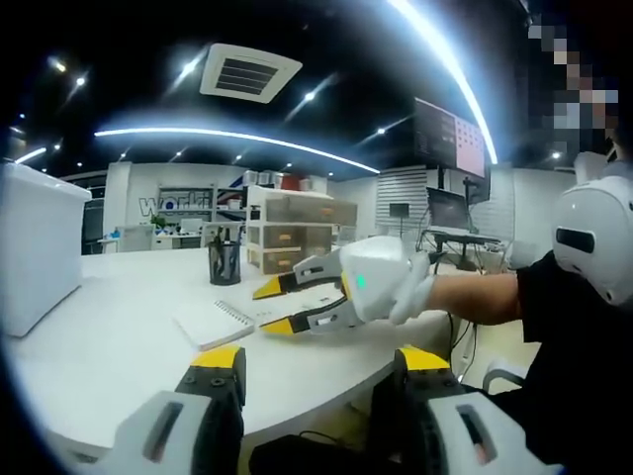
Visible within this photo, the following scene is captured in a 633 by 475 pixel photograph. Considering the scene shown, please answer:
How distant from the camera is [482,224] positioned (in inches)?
139.60

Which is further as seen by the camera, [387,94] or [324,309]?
[387,94]

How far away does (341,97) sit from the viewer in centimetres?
239.1

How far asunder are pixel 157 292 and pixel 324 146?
458.4 cm

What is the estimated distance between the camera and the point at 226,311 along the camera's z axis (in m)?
0.297

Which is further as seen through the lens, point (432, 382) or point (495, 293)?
point (495, 293)

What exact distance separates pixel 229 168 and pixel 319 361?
578.8 cm

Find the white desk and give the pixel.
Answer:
(109, 345)

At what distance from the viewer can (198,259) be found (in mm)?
719

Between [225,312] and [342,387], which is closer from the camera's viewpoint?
[342,387]

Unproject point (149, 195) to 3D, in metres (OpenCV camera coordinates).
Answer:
(-4.146, -1.341, 3.657)

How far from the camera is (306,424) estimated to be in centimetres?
12.6

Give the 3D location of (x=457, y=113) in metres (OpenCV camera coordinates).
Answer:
(2.085, -2.104, 2.158)

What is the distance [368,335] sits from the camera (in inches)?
10.15

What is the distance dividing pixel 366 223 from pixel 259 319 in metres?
5.702

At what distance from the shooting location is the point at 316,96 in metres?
2.385

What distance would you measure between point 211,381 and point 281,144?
4826 mm

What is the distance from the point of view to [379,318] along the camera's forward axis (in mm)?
169
